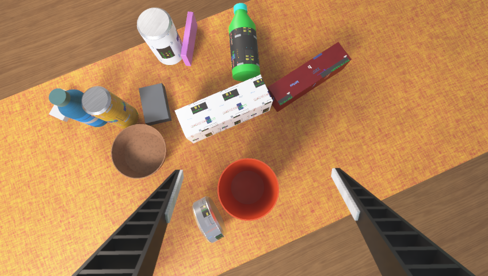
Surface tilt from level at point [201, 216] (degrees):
19
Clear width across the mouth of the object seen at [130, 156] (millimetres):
107
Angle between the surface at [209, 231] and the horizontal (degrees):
25
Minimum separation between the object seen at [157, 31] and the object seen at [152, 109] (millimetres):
50
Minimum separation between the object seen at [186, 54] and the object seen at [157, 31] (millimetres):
6
